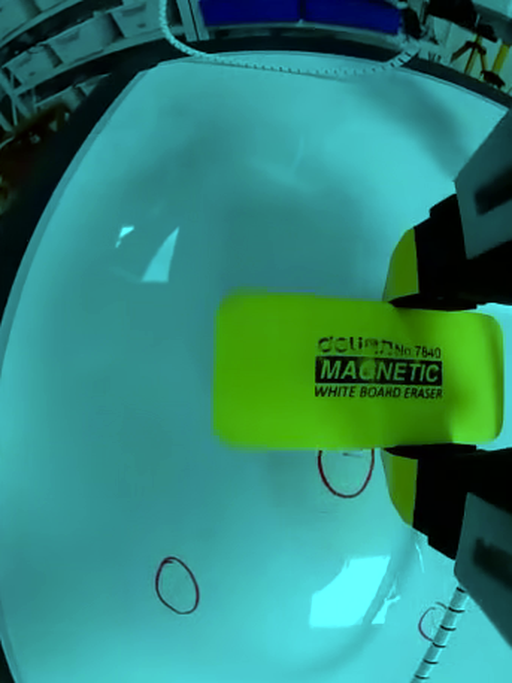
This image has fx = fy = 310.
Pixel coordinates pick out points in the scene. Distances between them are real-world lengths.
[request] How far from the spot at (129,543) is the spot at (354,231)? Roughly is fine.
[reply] 215 mm
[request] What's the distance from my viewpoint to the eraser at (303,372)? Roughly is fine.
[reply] 89 mm
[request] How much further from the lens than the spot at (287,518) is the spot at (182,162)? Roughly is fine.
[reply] 71 mm
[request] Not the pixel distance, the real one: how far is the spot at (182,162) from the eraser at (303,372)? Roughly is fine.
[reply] 194 mm
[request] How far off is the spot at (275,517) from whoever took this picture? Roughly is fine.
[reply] 131 mm
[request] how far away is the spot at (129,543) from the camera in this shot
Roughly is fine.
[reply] 130 mm
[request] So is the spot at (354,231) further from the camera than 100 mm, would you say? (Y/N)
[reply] Y
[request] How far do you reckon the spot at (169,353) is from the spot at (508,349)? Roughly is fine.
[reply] 197 mm
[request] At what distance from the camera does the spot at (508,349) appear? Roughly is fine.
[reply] 144 mm
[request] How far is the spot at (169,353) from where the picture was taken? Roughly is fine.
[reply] 159 mm
